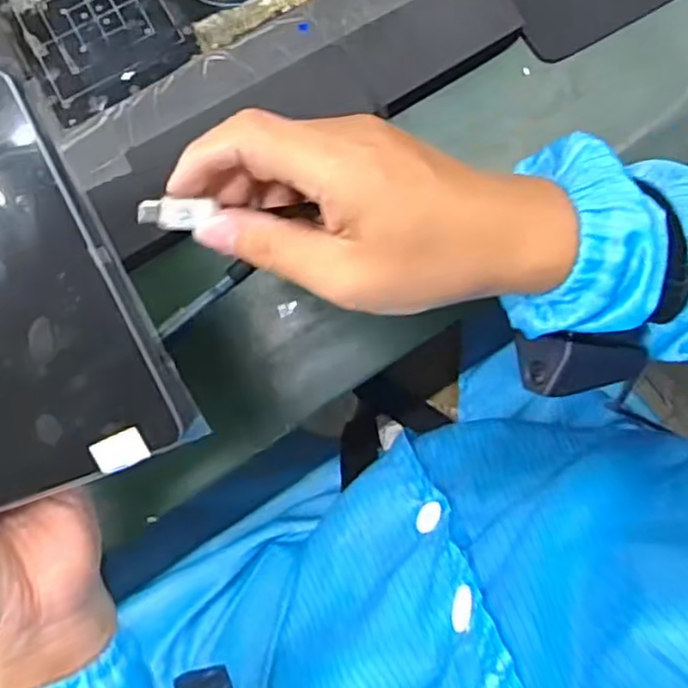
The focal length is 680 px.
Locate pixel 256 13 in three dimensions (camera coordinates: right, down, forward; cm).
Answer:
(-6.1, -22.7, 43.0)

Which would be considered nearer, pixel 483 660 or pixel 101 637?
pixel 483 660

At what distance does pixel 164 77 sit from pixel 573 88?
28.8 cm

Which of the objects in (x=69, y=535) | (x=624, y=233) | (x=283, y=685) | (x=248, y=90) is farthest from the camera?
(x=283, y=685)

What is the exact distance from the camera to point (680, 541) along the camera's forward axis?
13.56 inches

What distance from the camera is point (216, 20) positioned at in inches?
17.01

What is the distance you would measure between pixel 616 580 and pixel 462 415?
0.287m

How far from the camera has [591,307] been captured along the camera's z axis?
0.301 metres

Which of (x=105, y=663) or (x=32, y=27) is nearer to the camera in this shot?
(x=105, y=663)

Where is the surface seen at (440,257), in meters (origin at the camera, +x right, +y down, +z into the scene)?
(0.038, -0.037, 0.269)

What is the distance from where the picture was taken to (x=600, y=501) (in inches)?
16.87

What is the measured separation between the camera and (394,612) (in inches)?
16.54

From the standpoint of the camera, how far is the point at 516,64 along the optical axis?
0.449 m

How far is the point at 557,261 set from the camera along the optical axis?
28.6cm

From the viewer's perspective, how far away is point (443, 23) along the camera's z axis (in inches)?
16.35

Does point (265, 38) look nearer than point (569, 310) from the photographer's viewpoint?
No

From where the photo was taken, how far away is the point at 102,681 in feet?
1.255

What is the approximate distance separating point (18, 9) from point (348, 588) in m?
0.437

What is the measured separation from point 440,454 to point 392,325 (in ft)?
0.327

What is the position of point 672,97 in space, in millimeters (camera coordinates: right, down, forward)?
(233, -176, 448)

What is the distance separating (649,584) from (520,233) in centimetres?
16.4

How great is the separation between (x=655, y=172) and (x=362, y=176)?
0.588 ft

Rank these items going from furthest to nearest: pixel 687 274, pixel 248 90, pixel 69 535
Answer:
pixel 248 90 > pixel 69 535 > pixel 687 274
